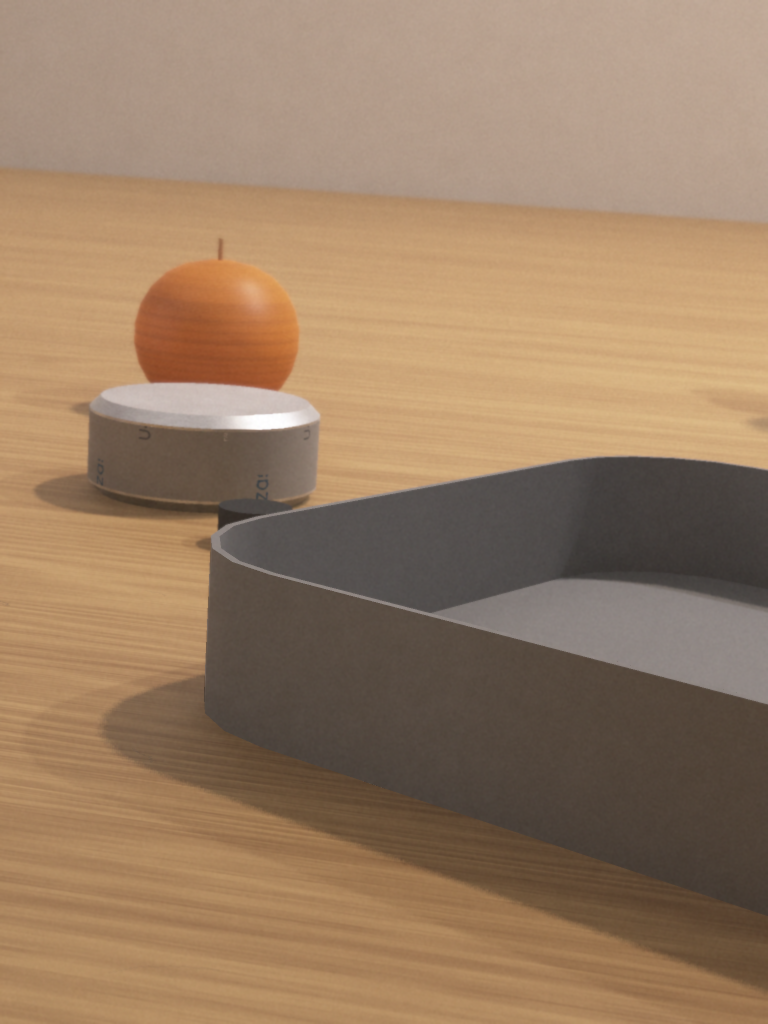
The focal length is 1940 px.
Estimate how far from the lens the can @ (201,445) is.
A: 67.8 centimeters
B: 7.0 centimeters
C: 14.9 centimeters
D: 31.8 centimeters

A

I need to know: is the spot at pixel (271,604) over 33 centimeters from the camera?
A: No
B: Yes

B

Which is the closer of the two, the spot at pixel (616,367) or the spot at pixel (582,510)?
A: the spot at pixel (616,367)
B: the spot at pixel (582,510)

B

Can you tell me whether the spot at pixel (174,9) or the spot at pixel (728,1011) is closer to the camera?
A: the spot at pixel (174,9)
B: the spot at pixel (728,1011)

B

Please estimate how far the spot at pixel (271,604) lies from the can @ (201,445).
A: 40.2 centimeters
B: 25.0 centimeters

B

